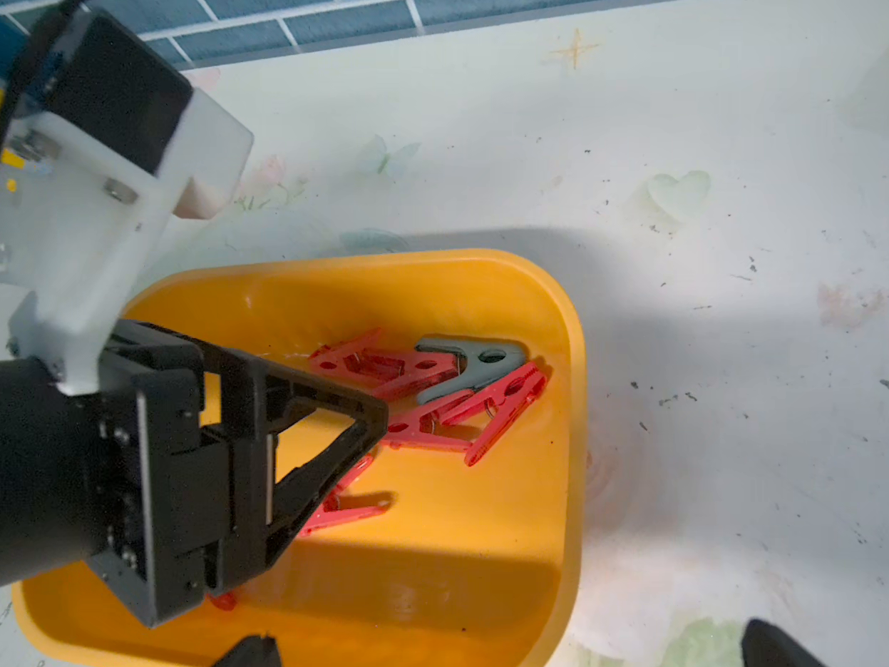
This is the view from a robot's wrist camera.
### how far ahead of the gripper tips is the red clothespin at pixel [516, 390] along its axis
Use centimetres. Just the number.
15.3

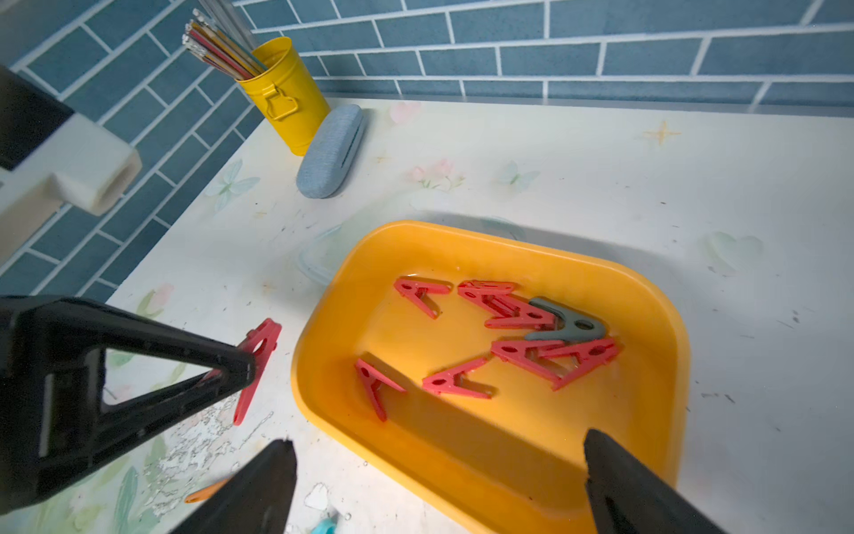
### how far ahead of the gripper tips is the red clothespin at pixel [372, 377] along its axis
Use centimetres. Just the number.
13.9

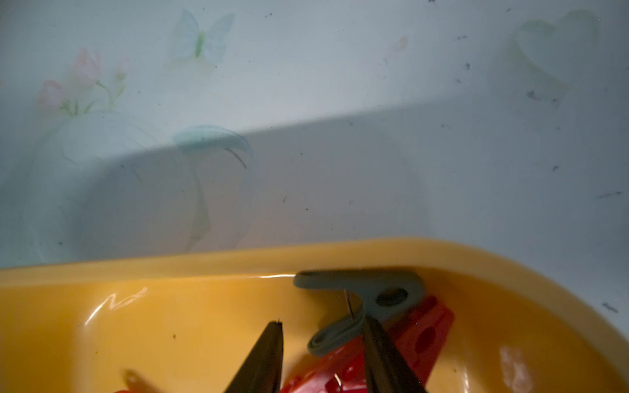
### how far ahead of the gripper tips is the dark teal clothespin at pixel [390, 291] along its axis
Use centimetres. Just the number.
1.0

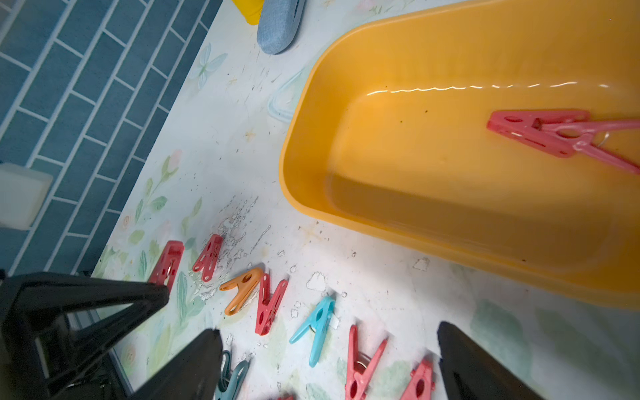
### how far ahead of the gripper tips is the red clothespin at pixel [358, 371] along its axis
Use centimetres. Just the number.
4.4

